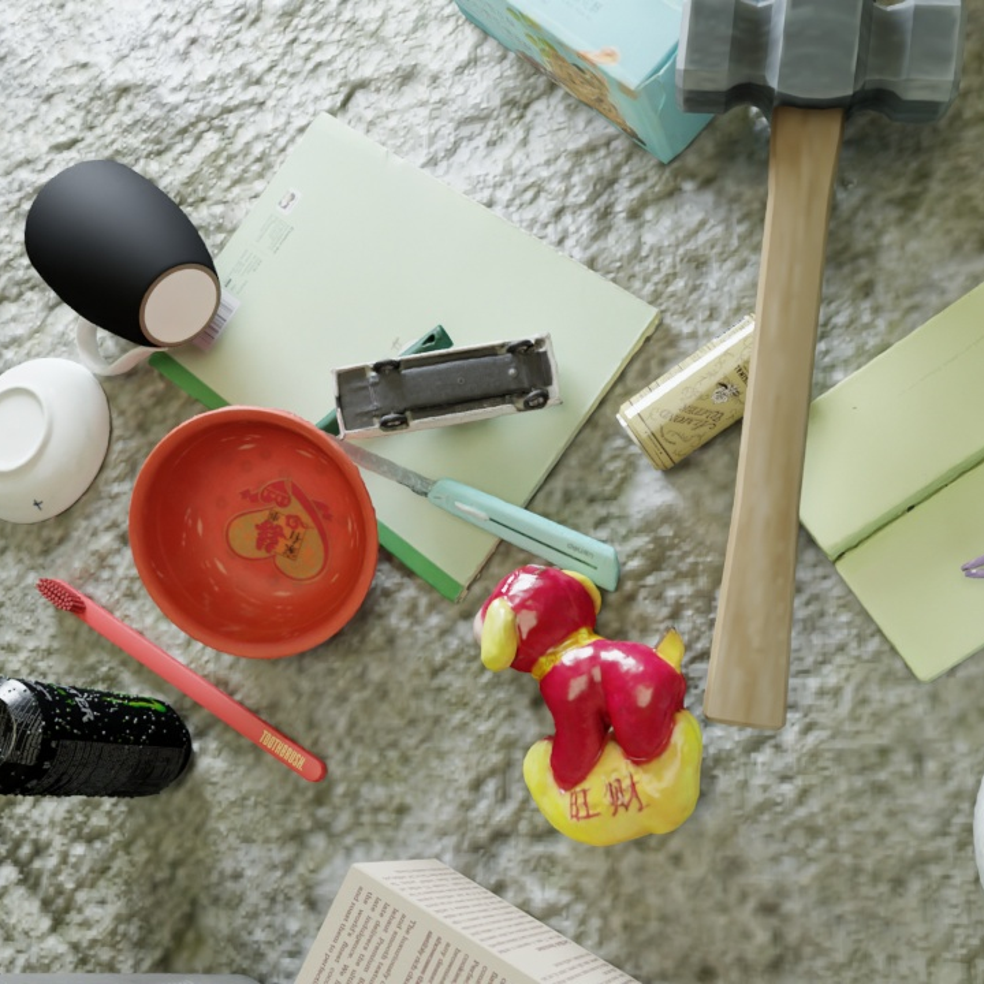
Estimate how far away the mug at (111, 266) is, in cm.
71.2
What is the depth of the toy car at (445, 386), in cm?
63.5
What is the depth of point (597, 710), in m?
0.536
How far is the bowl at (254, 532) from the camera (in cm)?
64.6
